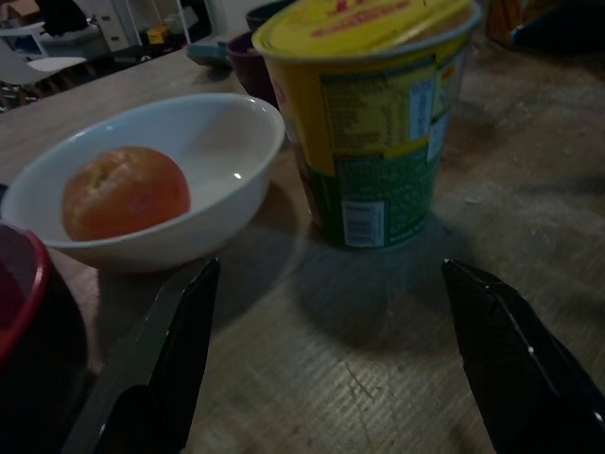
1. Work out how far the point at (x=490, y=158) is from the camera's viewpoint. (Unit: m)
0.260
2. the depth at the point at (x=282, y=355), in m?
0.172
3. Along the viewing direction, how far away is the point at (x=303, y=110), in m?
0.165
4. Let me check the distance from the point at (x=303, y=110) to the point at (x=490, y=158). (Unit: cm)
16.1
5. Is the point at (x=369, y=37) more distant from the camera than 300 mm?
no
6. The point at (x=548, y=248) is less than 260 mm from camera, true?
yes
